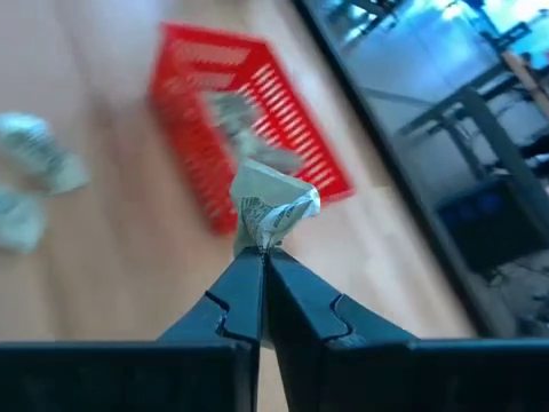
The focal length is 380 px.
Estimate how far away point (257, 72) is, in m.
0.322
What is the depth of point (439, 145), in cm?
306.4
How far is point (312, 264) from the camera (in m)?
0.305
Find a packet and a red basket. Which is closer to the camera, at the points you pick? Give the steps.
Packet: pixel (271, 206), depth: about 11.0 cm
Red basket: pixel (249, 109), depth: about 29.7 cm
Comparison: 11.0 < 29.7
Closer: packet
